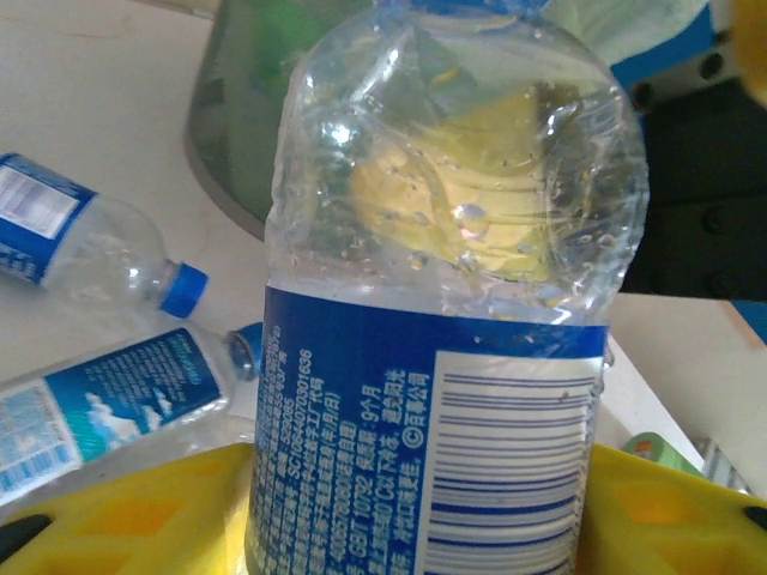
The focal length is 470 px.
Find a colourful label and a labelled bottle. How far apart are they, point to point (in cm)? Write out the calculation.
Colourful label: pixel (424, 440), depth: about 5.5 cm
Labelled bottle: pixel (70, 412), depth: about 18.7 cm
Offset in the image plane: about 13.5 cm
Depth offset = 18.7 - 5.5 = 13.2 cm
Total distance = sqrt(offset in the image plane^2 + depth offset^2) = sqrt(13.5^2 + 13.2^2) = 18.9 cm
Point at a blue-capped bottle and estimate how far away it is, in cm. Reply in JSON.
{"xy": [76, 242], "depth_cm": 23.0}
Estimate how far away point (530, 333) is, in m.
0.058
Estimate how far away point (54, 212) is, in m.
0.226
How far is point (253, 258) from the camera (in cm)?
35.5
